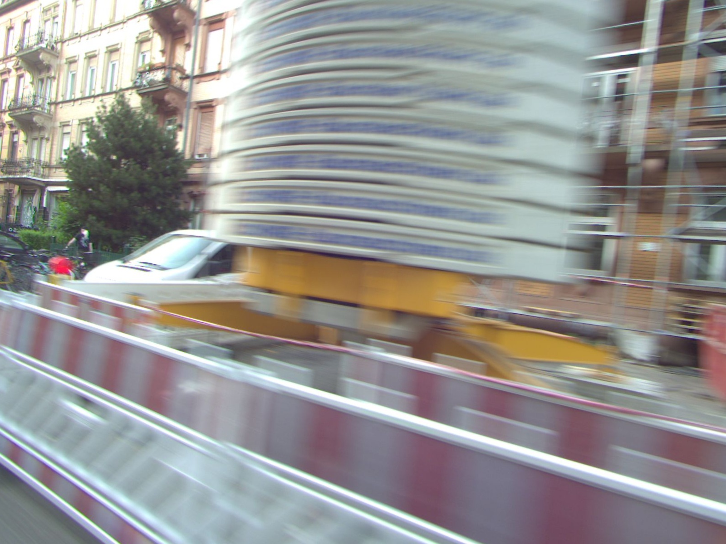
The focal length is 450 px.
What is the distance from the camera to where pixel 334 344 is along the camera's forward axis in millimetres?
5374

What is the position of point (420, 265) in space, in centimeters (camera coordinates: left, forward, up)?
(-42, 326, 5)

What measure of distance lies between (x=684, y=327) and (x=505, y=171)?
28.2 feet

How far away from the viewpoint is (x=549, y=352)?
6.08 metres

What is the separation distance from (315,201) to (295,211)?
0.62ft

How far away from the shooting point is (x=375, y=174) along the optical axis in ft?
10.9

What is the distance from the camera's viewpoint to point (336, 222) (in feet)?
11.2

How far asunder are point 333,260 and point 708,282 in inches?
404

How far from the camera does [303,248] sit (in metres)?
3.50

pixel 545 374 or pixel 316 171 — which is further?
pixel 545 374

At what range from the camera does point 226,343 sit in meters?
7.02

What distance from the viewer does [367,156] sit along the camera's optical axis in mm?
3372

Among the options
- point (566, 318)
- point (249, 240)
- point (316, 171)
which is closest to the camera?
point (316, 171)

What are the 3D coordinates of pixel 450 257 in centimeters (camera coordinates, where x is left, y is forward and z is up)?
(-63, 324, 10)

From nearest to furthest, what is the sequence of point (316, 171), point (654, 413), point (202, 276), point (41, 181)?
1. point (316, 171)
2. point (654, 413)
3. point (202, 276)
4. point (41, 181)

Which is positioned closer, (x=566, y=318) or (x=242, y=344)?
(x=242, y=344)

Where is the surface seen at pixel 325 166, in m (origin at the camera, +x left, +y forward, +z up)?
(0.29, 3.46, 0.78)

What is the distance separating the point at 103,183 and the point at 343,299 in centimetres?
1635

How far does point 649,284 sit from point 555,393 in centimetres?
598

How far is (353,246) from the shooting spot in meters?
3.35

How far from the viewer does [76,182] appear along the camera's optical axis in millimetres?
16551

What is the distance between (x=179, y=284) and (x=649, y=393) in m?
6.53

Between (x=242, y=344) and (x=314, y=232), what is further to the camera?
(x=242, y=344)
